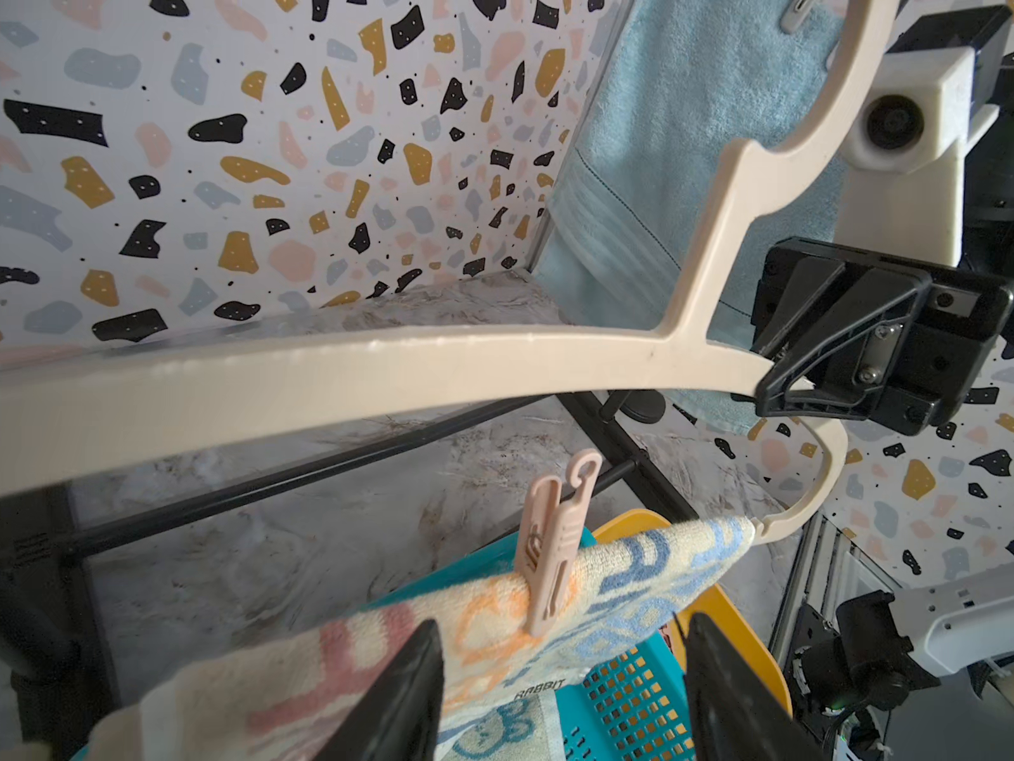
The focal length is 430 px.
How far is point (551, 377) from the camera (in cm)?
10.4
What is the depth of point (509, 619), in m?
0.152
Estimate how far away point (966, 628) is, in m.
0.383
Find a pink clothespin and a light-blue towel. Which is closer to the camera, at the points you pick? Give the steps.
Pink clothespin: pixel (550, 532), depth ≈ 14.5 cm
Light-blue towel: pixel (710, 77), depth ≈ 33.1 cm
Compare the depths: 14.5 < 33.1
Closer to the camera: pink clothespin
